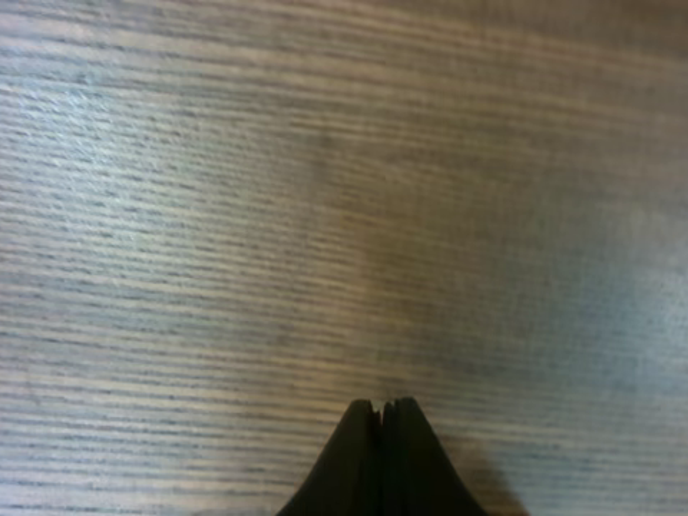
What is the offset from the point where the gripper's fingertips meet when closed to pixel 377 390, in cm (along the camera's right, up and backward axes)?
(0.1, 0.0, -2.3)

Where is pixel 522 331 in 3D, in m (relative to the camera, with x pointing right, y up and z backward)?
(0.048, -0.020, -0.121)

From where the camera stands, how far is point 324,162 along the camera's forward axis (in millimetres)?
112

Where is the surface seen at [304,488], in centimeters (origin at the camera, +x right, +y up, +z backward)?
(-0.5, -3.0, -6.1)

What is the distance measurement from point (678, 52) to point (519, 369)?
96 mm

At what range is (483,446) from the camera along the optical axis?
0.123m

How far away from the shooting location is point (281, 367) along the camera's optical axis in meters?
0.116

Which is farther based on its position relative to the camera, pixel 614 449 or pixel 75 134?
pixel 614 449

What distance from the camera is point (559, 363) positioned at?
12.2 cm

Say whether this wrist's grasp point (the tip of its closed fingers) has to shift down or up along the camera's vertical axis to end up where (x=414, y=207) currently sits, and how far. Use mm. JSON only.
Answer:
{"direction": "up", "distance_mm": 47}

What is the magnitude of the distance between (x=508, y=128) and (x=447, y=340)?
56 mm

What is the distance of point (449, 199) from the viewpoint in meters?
0.115

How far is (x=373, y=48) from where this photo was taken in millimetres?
110

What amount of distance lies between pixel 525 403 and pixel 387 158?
0.075 metres

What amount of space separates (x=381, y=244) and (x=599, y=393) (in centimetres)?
7.6

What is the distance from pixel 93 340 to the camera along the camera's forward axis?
0.111 metres

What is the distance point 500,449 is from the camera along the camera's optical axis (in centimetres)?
12.3

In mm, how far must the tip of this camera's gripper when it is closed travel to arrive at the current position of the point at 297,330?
32

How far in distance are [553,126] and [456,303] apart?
5.2 centimetres

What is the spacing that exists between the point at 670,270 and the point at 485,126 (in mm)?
68

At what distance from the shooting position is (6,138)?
0.345 feet

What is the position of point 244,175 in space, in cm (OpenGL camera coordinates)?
(-2.3, 1.9, -11.0)

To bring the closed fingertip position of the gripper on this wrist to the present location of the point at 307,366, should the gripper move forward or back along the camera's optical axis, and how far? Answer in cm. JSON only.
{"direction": "forward", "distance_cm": 2.1}
